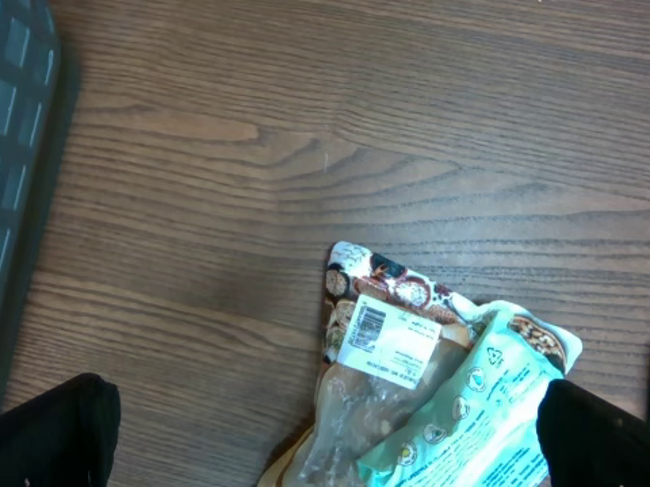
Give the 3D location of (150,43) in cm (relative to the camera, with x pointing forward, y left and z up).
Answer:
(29.5, 11.8, 13.5)

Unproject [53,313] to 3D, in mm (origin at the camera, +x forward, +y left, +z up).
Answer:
(285, 178, -46)

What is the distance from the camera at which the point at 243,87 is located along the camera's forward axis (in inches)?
11.41

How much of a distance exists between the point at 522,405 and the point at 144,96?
11.68 inches

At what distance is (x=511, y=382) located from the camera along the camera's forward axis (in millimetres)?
233

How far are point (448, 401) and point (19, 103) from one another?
27.3 cm

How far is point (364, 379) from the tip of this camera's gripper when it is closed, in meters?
0.151

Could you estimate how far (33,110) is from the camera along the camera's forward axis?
0.780 ft

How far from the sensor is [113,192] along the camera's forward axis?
0.946 feet

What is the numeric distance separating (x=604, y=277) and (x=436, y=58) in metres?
0.174

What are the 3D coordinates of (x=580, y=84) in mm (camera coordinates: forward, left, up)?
(280, -163, 102)

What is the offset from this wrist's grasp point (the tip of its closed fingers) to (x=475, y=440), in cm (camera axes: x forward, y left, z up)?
(12.7, -7.8, -6.6)

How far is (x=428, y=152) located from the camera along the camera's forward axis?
11.06 inches

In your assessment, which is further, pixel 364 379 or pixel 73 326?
pixel 73 326

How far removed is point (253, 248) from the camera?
0.923 ft

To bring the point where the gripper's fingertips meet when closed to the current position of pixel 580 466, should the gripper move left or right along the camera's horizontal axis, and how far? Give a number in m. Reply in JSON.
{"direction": "right", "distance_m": 0.049}

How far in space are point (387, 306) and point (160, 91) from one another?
0.205 meters

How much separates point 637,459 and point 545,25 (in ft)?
0.967

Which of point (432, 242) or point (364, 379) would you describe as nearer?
point (364, 379)

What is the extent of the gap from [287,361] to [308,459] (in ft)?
0.199

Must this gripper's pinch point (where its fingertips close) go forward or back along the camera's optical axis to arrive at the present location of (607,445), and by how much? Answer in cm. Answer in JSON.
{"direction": "back", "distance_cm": 2.2}

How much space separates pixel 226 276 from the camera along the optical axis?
28.1 centimetres

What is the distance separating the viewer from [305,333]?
27.6 centimetres

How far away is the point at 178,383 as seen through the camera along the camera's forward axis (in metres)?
0.278
